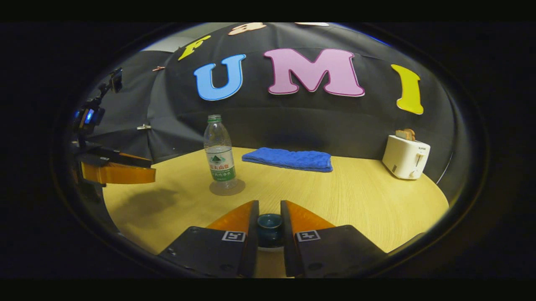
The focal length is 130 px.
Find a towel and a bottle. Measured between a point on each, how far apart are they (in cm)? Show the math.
Towel: pixel (311, 160), depth ≈ 48.8 cm
Bottle: pixel (218, 149), depth ≈ 28.6 cm
Gap across the image ≈ 27.8 cm
Depth gap = 48.8 - 28.6 = 20.2 cm
Straight-line distance = √(gap across the image² + depth gap²) = √(27.8² + 20.2²) = 34.4 cm
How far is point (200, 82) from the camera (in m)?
0.578
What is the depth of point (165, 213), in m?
0.205
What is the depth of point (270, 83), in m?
0.491
